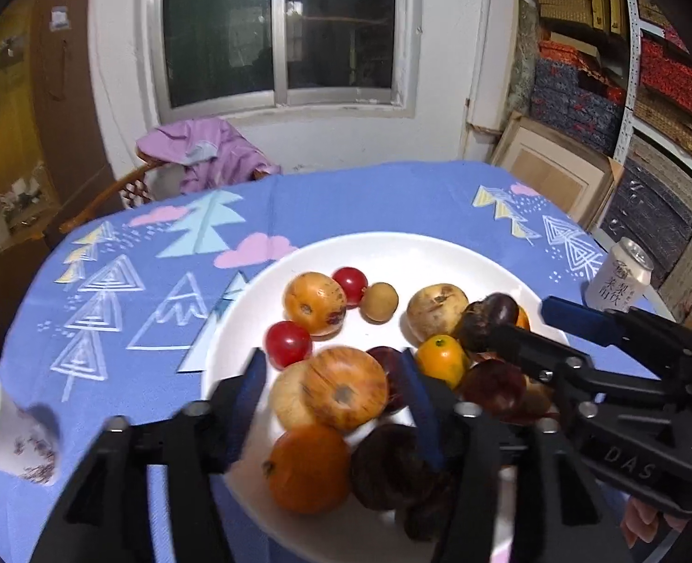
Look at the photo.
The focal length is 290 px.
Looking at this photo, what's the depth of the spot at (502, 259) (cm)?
29.3 cm.
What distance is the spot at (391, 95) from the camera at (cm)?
113.5 cm.
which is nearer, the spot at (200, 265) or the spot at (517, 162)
The spot at (200, 265).
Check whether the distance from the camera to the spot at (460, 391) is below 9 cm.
No.
